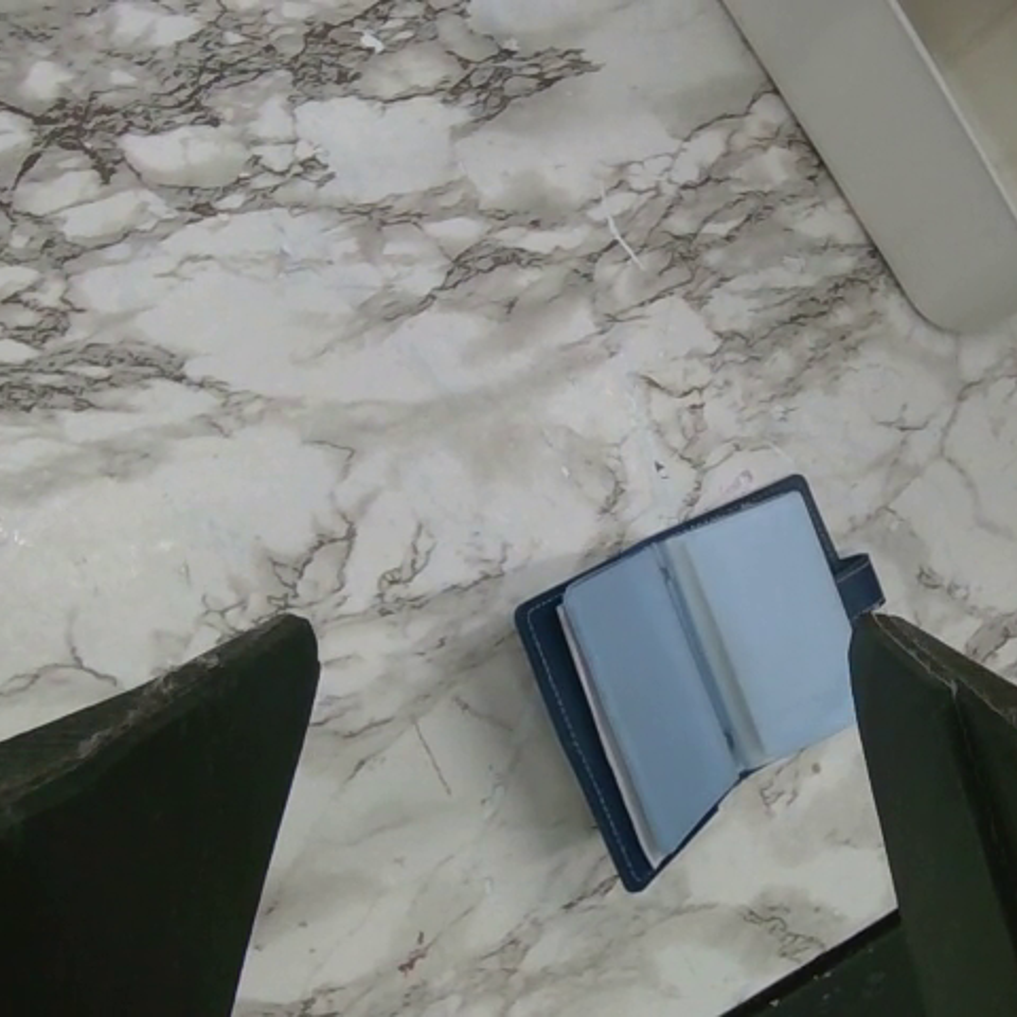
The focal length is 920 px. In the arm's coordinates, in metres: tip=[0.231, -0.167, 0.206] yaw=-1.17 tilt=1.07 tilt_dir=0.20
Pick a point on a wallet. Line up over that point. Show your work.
Wallet: pixel (687, 640)
Going straight down, the gripper lands at: (423, 657)
Error right in the picture ~ 0.096 m
Error up in the picture ~ 0.007 m
Picture right, in the arm's axes = (cos(yaw), sin(yaw)) = (cos(-1.17), sin(-1.17)) = (0.390, -0.921)
Picture up, in the arm's axes = (-sin(yaw), cos(yaw)) = (0.921, 0.390)
Move = error right * picture right + error up * picture up = 0.096 * (0.390, -0.921) + 0.007 * (0.921, 0.390) = (0.044, -0.086) m
Goal = tip + move = (0.231, -0.167) + (0.044, -0.086) = (0.275, -0.253) m
Length of the move = sqrt(0.044**2 + (-0.086)**2) = 0.097 m
Lined up to begin with (within 0.02 m)? 0.097 >= 0.02, so no
